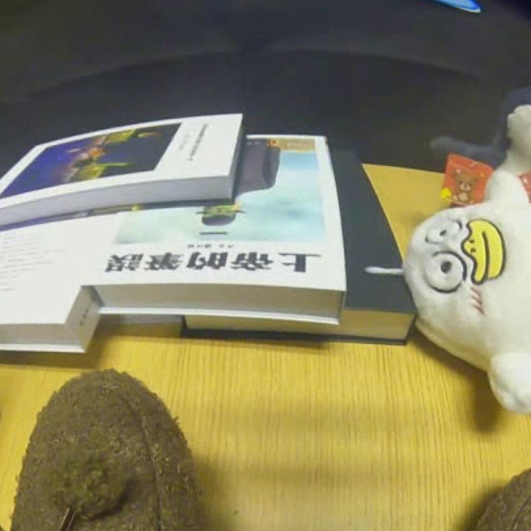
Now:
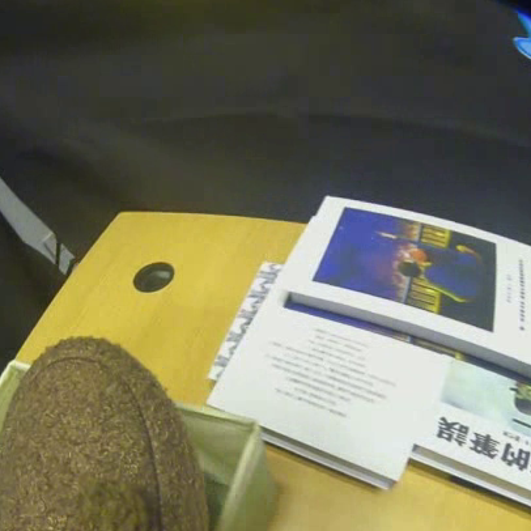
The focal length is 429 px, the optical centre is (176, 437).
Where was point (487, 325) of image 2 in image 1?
[149, 167]
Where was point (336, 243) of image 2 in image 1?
[26, 171]
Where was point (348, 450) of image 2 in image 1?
[14, 314]
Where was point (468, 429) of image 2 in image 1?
[143, 255]
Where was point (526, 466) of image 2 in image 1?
[223, 264]
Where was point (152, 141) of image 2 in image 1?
out of view
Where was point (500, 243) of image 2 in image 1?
[186, 121]
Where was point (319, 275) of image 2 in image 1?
[2, 194]
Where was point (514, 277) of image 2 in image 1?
[193, 135]
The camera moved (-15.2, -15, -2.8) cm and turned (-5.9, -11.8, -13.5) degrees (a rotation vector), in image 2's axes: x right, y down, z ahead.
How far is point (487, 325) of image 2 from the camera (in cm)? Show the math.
Same point in image 1: (149, 167)
Lens distortion: too large to triangulate
Estimated depth ≈ 26.1 cm
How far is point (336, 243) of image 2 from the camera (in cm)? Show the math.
Same point in image 1: (26, 171)
Lens distortion: too large to triangulate
Estimated depth ≈ 33.7 cm
